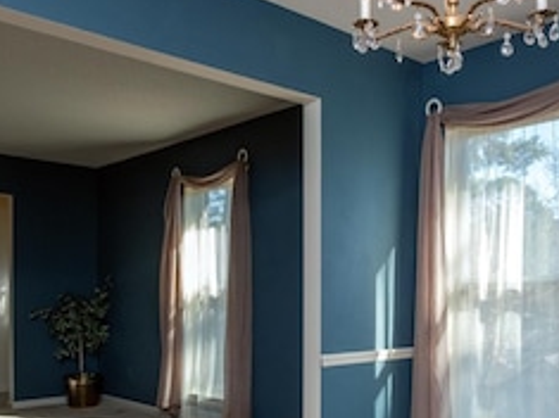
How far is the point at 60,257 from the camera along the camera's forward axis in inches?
293

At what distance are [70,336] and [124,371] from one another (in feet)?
2.30

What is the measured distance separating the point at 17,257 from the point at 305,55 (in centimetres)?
482

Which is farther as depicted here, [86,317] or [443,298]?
[86,317]

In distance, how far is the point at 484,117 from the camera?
3710 mm

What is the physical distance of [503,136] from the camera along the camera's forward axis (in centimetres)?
369

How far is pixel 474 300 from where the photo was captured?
3.65 meters

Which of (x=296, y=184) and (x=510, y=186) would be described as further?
(x=296, y=184)

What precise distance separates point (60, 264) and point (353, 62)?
4823mm

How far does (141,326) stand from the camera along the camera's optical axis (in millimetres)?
6838

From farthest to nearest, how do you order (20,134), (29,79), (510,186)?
(20,134) → (29,79) → (510,186)

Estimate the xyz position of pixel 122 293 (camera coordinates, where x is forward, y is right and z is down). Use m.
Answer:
(7.21, -1.71, 0.98)

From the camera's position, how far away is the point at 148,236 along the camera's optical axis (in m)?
6.89

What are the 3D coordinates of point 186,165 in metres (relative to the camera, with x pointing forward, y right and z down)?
(6.34, -0.85, -0.37)

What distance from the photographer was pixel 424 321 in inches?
148

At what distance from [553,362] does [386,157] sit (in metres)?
1.56

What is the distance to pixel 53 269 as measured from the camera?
7381 millimetres

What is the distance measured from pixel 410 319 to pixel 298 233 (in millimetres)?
1399

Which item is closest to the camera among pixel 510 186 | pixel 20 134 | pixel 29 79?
pixel 510 186

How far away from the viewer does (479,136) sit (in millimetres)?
3798

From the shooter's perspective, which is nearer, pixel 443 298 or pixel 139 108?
pixel 443 298

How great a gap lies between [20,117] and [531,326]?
14.2ft

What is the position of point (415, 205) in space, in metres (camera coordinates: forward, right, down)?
(4.05, 0.87, 0.00)
